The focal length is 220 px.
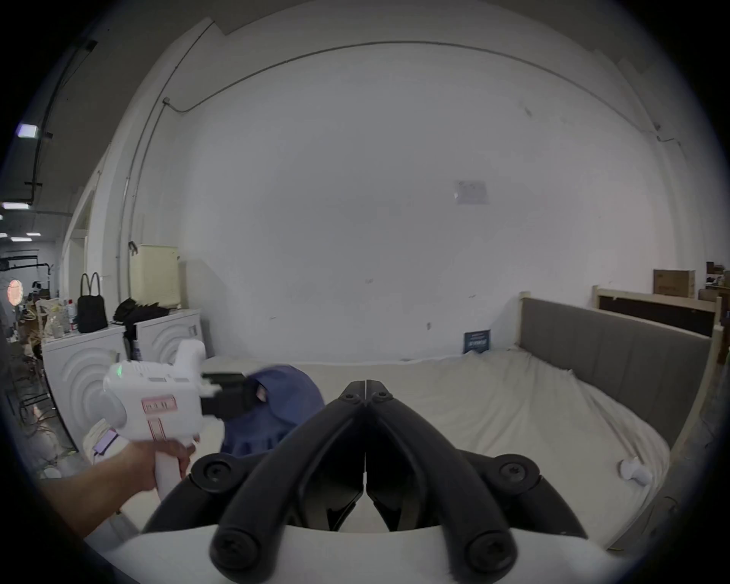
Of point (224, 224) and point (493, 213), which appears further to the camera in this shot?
point (224, 224)

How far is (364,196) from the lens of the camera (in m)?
1.237

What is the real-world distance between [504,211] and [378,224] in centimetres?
83.1

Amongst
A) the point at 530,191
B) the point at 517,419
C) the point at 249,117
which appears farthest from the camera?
the point at 249,117

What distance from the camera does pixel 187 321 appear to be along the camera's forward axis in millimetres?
1161

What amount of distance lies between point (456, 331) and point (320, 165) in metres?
1.375

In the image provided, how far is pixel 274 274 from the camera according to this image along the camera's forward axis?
1.330 meters

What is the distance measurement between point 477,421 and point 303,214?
4.572 ft

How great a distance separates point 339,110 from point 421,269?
1298 millimetres

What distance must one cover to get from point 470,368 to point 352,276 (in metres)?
0.828

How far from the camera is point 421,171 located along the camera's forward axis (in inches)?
46.75

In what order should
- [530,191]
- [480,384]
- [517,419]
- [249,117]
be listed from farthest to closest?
[249,117] > [530,191] > [480,384] > [517,419]

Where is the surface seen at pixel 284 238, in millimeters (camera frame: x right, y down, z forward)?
(-521, -345, 1308)

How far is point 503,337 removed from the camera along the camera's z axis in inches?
47.07

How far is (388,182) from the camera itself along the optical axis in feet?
3.987

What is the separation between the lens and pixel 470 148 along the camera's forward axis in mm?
1134

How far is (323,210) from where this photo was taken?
1268mm

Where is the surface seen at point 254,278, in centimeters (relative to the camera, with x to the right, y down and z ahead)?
(-75.8, -9.4, 134.9)

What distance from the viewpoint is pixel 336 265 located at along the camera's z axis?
1282 millimetres

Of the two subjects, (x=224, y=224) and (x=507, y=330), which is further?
(x=224, y=224)

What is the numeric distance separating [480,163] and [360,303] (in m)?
1.225

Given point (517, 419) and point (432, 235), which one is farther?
point (432, 235)

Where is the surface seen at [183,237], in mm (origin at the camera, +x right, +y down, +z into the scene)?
(-1610, -485, 1423)
